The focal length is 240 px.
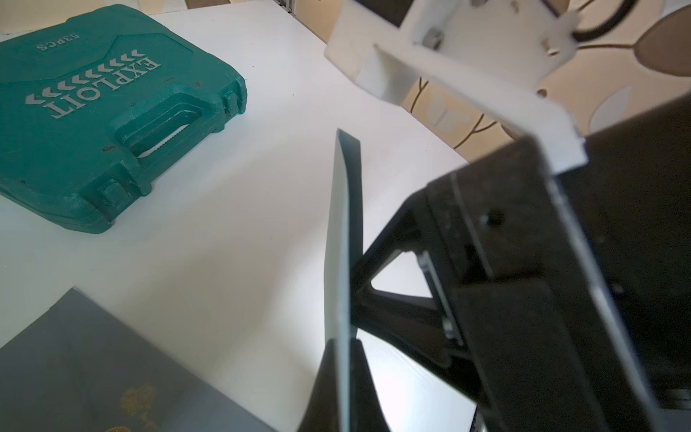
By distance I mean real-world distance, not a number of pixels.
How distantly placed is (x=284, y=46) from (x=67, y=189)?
16.46 inches

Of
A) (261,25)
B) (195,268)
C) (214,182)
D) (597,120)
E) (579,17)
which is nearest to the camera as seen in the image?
(579,17)

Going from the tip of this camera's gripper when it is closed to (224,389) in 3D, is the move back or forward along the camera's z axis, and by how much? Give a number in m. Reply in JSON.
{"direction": "forward", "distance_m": 0.110}

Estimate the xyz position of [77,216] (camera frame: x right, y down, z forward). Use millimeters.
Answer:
(-223, 1, 200)

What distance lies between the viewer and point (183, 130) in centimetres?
27.2

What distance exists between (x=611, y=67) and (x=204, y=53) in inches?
22.78

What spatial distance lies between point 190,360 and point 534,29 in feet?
0.945

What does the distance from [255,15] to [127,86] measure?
35.6 centimetres

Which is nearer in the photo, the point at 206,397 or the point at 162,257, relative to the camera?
the point at 206,397

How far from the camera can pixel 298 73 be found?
44.5cm

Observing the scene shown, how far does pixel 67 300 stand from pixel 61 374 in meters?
0.053

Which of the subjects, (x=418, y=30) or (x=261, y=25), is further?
(x=261, y=25)

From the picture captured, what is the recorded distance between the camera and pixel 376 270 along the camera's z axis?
104 mm

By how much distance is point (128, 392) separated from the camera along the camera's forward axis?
0.188 metres

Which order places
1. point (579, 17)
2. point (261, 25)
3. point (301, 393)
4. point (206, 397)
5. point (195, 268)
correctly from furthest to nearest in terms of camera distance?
1. point (261, 25)
2. point (195, 268)
3. point (301, 393)
4. point (206, 397)
5. point (579, 17)

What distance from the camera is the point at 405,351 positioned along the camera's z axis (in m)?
0.103

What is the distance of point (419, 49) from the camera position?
0.244 feet

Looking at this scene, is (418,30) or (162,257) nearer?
(418,30)

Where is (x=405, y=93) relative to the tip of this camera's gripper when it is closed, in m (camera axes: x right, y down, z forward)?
(0.025, -0.099, 0.006)

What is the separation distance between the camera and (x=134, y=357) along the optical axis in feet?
0.650

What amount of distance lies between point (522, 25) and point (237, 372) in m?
0.275

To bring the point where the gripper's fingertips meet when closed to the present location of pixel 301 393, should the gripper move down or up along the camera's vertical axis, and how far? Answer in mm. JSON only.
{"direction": "down", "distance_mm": 102}

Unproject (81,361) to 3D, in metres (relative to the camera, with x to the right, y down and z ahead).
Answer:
(-0.206, 0.107, 0.188)

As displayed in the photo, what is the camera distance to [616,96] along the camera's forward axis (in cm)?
36.7

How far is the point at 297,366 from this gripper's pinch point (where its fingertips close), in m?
0.164

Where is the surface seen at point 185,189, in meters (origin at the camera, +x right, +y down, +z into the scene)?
(-0.183, -0.027, 0.276)

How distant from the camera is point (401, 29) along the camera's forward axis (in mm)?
77
